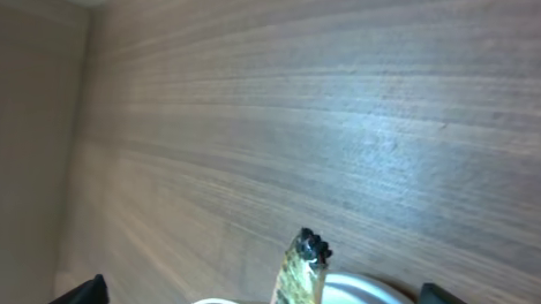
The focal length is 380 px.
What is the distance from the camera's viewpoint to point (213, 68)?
0.399 meters

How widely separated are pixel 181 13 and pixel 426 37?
332 mm

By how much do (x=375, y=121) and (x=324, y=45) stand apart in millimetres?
77

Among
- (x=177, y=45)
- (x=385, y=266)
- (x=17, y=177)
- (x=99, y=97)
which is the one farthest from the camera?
(x=17, y=177)

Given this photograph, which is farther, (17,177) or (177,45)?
(17,177)

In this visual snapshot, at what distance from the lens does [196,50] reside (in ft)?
1.411

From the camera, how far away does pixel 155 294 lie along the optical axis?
45.2 centimetres

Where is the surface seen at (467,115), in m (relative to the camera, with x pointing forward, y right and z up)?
(0.203, 0.106, 0.019)

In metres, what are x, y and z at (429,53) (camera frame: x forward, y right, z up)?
(0.223, 0.094, 0.058)

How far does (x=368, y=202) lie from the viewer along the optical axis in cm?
24.3

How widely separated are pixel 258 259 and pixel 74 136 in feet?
2.116

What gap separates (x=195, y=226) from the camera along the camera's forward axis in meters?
0.398

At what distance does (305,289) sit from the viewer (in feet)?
0.401

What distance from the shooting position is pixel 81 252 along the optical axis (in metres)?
0.692

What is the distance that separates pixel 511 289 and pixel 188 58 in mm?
383

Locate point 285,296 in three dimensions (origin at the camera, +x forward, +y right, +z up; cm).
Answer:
(13.2, 0.5, -5.2)

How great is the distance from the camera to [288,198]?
29.7 cm

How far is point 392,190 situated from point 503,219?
0.202ft

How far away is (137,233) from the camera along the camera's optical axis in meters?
0.506

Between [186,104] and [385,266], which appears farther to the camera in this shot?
[186,104]

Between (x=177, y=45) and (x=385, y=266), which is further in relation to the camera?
(x=177, y=45)

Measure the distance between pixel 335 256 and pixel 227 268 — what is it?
0.425 feet

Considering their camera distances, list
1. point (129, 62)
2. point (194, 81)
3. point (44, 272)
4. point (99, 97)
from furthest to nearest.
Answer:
point (44, 272)
point (99, 97)
point (129, 62)
point (194, 81)
